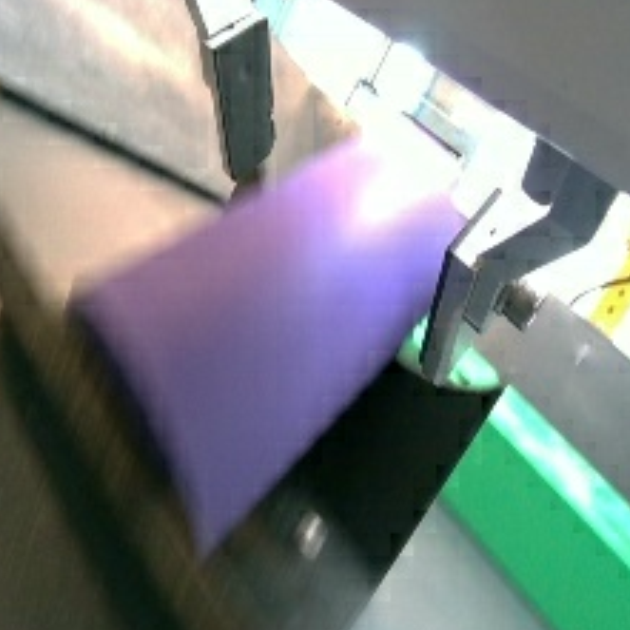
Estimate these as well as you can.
What depth does the camera see the point at [24, 389] at, in centimetres? Leave out the unit. 12.3
Please report the distance between the lens and the point at [178, 101]. Report lengths in centimetres. Leave out the unit. 39.3
Is distance camera to the point at [397, 625] smaller than 7cm? (yes/no) No.
What's the camera depth reading for the point at [101, 246], in centimetres? Leave out the unit. 21.3
Give the 3D distance separating the point at [101, 246] and the point at [343, 460]. Report lengths in centimetres. Leave out the unit. 14.1
What's the depth to the point at [109, 431], in centimetres? Leave out the unit. 7.9
Where along the depth axis is the point at [343, 460], counting from the camera, in centimetres? Leave out the unit. 15.8
What's the straight distance from the point at [397, 625] over to the point at [178, 101], in centimetres? Leave out the unit. 36.0
